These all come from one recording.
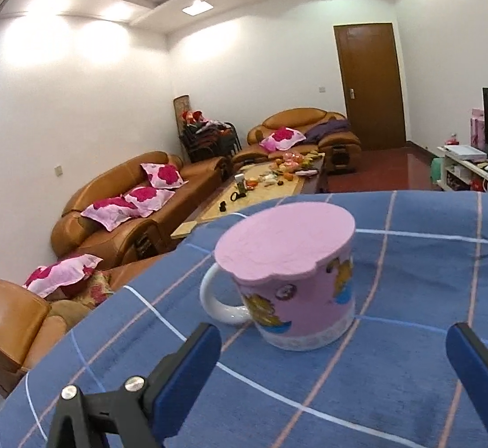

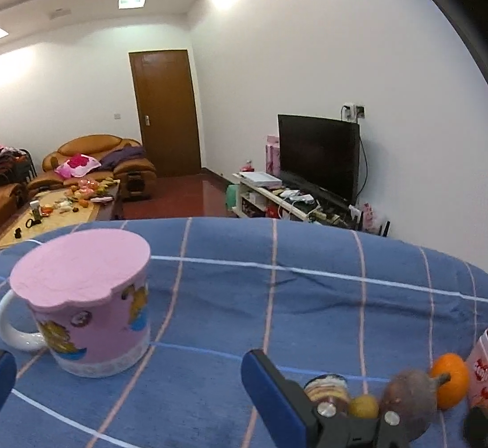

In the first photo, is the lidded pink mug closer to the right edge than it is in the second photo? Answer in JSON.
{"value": "yes"}
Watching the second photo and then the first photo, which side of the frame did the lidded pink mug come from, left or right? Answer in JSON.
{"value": "left"}
